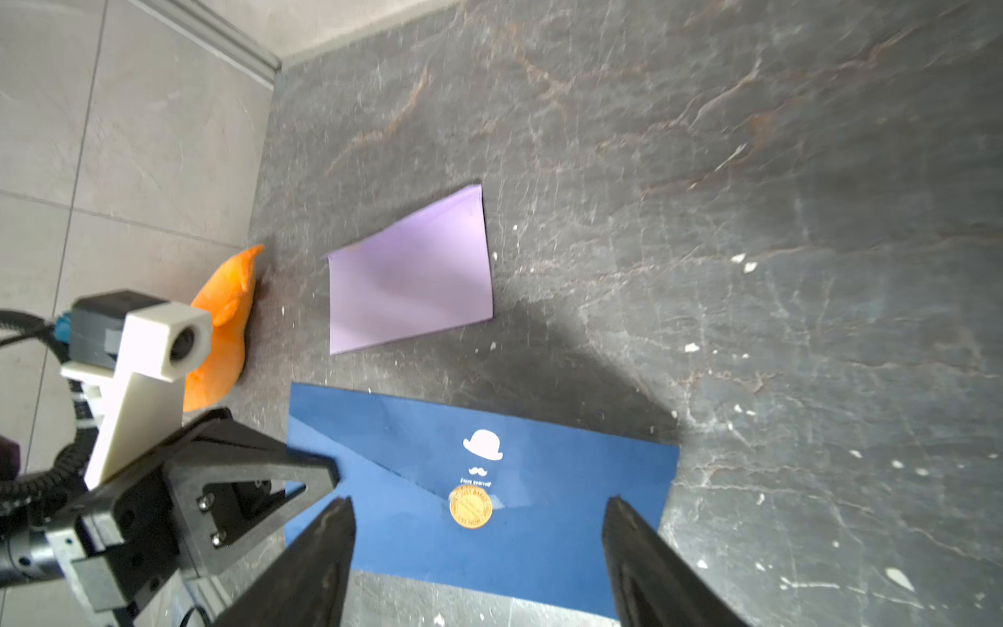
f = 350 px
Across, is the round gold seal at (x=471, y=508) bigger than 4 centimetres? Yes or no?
no
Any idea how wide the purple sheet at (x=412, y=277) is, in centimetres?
11.2 centimetres
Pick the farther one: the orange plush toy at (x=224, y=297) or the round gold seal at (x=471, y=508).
the orange plush toy
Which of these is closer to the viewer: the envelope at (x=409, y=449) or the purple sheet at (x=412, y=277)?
the envelope
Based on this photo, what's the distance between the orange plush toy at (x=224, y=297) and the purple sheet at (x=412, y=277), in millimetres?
299 millimetres
